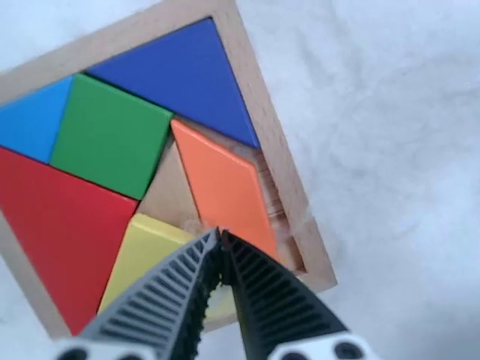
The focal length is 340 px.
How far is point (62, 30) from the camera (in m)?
0.123
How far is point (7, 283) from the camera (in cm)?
14.2
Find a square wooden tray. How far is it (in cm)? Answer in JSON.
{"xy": [289, 188], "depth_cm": 13.3}
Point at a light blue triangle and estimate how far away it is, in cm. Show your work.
Pixel: (30, 121)
Opposite edges: (7, 104), (60, 120)
Size in the image = sqrt((60 - 7)**2 + (120 - 104)**2) = 55 px
Real size ~ 2.0 cm
Distance = focal length * real size / size in the image = 340 * 2.0 / 55 = 12.4 cm
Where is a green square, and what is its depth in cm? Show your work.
Pixel: (113, 135)
Opposite edges: (62, 118), (159, 157)
Size in the image = sqrt((159 - 62)**2 + (157 - 118)**2) = 105 px
Real size ~ 3.7 cm
Distance = focal length * real size / size in the image = 340 * 3.7 / 105 = 12.0 cm
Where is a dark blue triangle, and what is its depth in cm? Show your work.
Pixel: (184, 75)
Opposite edges: (171, 110), (212, 19)
Size in the image = sqrt((212 - 171)**2 + (110 - 19)**2) = 100 px
Real size ~ 3.4 cm
Distance = focal length * real size / size in the image = 340 * 3.4 / 100 = 11.6 cm
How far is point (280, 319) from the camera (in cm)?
8.5
